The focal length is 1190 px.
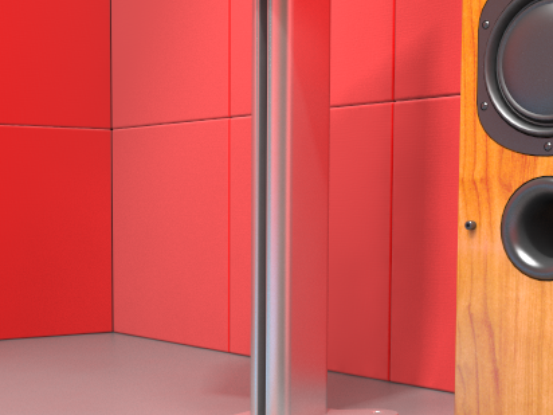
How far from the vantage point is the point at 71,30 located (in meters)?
2.86

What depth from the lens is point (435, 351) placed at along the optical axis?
205 centimetres

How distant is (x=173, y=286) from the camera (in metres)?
2.71

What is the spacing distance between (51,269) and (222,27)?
0.73 meters

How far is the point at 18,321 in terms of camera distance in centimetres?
277

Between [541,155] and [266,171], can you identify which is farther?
[266,171]

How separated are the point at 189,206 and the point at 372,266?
61cm

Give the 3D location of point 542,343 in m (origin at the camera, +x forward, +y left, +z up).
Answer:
(1.16, -0.26, -0.13)

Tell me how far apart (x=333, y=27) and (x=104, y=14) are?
33.3 inches

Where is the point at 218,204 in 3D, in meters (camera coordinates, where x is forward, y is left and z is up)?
(2.56, 0.13, 0.01)

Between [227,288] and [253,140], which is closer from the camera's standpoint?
[253,140]

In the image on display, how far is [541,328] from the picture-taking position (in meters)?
1.16

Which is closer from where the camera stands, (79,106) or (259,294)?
(259,294)

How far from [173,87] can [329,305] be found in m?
0.71

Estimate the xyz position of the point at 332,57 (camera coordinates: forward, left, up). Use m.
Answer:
(2.27, -0.10, 0.28)

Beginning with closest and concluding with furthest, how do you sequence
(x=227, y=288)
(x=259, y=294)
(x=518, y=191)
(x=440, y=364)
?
(x=518, y=191) → (x=259, y=294) → (x=440, y=364) → (x=227, y=288)

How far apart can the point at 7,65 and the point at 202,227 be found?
61 centimetres

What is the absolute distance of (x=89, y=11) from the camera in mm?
2891

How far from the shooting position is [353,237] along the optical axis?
2216mm

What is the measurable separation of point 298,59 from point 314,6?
9 cm

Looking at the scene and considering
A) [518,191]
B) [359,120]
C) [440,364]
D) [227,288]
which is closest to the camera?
[518,191]

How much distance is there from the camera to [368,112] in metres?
2.19

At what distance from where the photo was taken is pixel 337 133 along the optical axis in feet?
7.40
